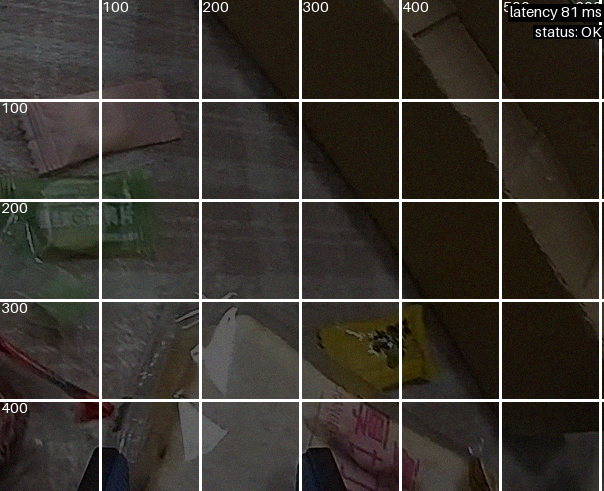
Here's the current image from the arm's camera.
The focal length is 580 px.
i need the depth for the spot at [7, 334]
It's roughly 5.2 inches from the lens.

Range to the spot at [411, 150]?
Roughly 7.2 inches.

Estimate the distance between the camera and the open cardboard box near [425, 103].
Looks like 6.6 inches.

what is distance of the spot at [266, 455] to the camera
Its depth is about 4.8 inches.

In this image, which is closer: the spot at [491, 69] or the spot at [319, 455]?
The spot at [319, 455] is closer to the camera.

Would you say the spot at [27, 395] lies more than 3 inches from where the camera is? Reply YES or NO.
YES.

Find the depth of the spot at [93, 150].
About 6.2 inches.

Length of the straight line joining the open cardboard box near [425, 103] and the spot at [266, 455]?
Around 4.3 inches.

